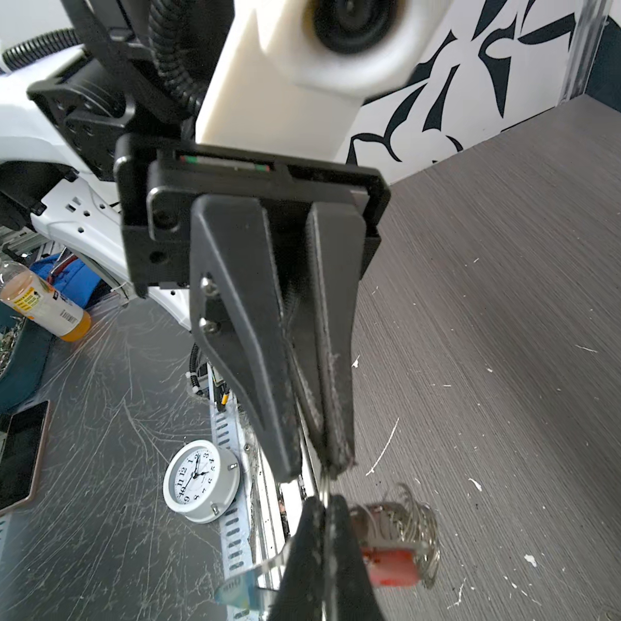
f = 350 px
1. The round clock lands on which side, right or left, if the image is flipped side-to-side?
right
2. Suppose the camera faces due south. Is the bottle at x=24, y=292 on the west or east side of the round clock?
east
